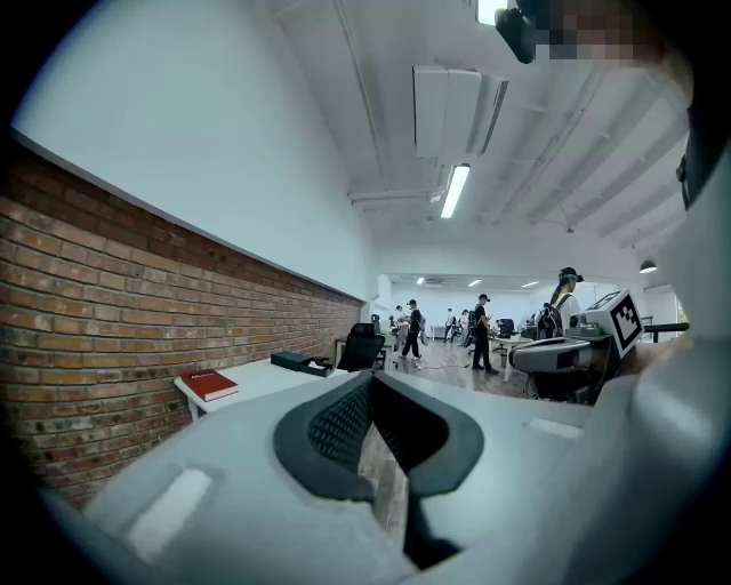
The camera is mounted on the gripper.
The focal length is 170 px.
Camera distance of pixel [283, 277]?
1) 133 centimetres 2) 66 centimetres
1) 133 centimetres
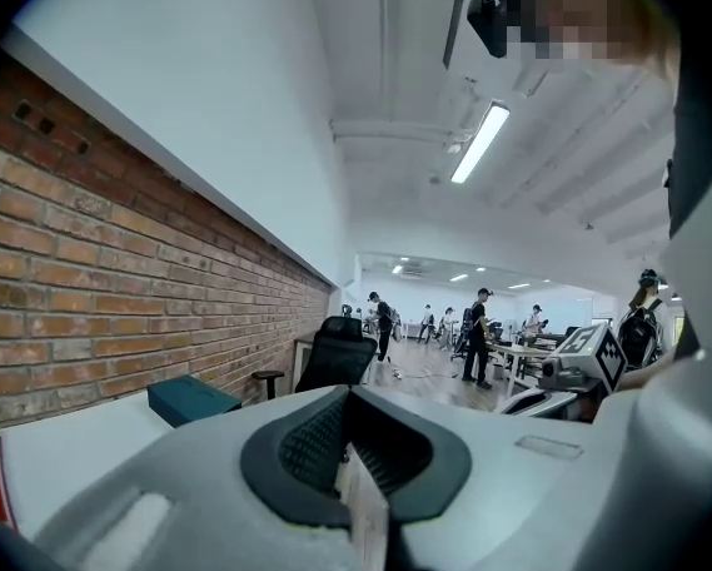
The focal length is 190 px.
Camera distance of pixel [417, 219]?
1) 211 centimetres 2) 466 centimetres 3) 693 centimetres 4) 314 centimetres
4) 314 centimetres
